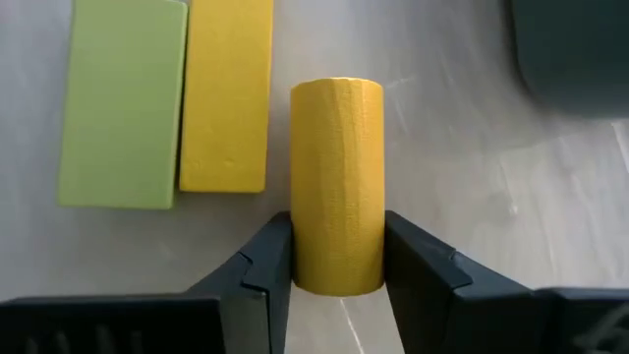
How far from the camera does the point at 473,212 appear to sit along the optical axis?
142 millimetres

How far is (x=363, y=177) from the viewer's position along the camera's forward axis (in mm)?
88

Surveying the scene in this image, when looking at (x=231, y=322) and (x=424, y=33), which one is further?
(x=424, y=33)

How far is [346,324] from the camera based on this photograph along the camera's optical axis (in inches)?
5.08

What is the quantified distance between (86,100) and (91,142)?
12mm

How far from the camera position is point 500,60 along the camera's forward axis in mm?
138

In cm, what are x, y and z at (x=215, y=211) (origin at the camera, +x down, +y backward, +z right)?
(1.4, -11.6, -3.5)

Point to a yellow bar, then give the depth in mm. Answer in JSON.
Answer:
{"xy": [225, 93], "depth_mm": 104}

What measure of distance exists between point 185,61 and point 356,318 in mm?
115

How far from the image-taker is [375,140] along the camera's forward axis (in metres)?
0.091

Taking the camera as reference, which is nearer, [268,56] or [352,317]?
[268,56]

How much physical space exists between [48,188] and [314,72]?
100mm

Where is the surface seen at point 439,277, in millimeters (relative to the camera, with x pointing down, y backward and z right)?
(21, -64, 26)

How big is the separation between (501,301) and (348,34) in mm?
110

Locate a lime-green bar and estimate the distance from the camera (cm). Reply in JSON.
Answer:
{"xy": [123, 103], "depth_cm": 9.8}

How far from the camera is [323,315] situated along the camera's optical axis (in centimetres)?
12.7

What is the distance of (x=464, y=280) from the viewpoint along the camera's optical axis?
62 mm

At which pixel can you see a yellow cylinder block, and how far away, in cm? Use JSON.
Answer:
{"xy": [338, 177], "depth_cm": 8.6}

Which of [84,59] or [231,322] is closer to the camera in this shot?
[231,322]

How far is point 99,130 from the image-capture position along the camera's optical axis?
0.096 m
